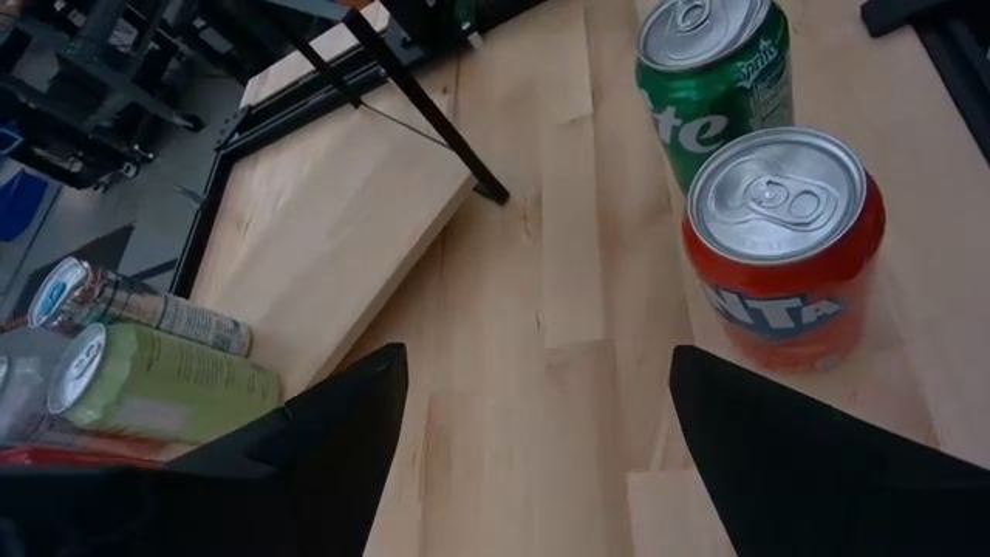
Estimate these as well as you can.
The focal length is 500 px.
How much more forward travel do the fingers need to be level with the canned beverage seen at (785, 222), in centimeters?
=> Close to 6.3 centimeters.
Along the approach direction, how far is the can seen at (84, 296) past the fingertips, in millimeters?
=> About 205 millimeters along the axis.
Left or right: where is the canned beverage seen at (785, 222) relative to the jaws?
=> Right, that's it.
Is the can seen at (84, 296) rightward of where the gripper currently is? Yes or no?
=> no
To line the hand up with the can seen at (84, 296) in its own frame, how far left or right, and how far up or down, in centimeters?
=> Shift 28.3 centimeters left and 6.4 centimeters down.
